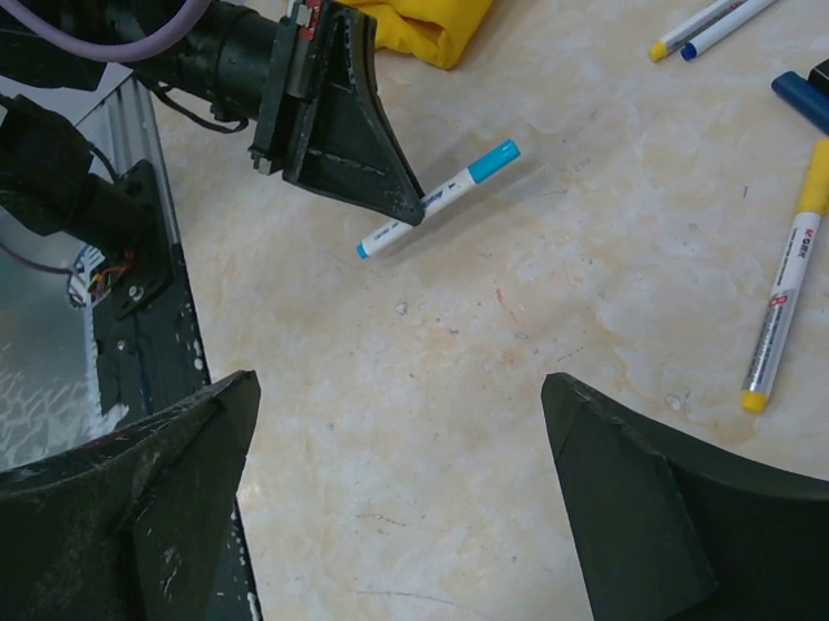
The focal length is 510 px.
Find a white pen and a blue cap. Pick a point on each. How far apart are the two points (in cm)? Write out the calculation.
White pen: at (706, 39), depth ≈ 30.0 cm
Blue cap: at (508, 152), depth ≈ 29.2 cm
Difference in the image plane ≈ 14.0 cm
Depth difference = 30.0 - 29.2 = 0.8 cm
Straight-line distance = √(difference in the image plane² + depth difference²) = √(14.0² + 0.8²) = 14.0 cm
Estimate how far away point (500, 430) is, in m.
0.279
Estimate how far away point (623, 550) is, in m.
0.097
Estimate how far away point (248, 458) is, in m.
0.352
